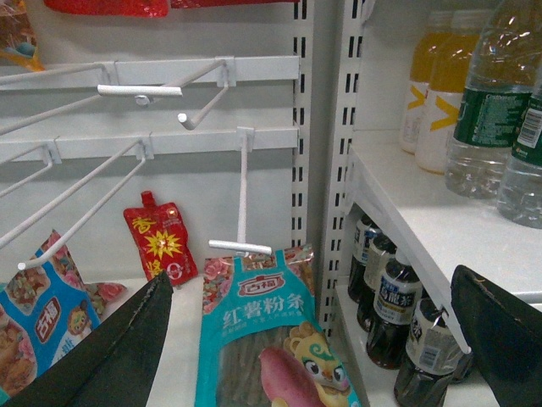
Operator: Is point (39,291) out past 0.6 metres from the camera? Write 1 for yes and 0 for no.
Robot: 0
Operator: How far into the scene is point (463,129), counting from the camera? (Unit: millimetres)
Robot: About 356 millimetres.
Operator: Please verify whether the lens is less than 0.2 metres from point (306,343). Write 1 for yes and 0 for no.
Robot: 0
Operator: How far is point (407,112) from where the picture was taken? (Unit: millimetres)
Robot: About 474 millimetres.
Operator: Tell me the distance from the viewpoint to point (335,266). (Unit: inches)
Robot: About 26.5 inches.
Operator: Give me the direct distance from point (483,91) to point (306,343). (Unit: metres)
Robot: About 0.349 metres.
